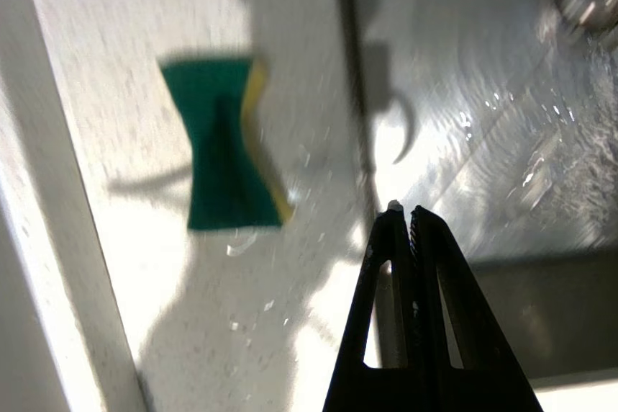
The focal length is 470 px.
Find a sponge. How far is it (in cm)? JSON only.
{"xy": [215, 85], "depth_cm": 25.3}
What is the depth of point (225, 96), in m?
0.254
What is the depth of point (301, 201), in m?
0.289
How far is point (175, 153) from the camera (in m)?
0.272
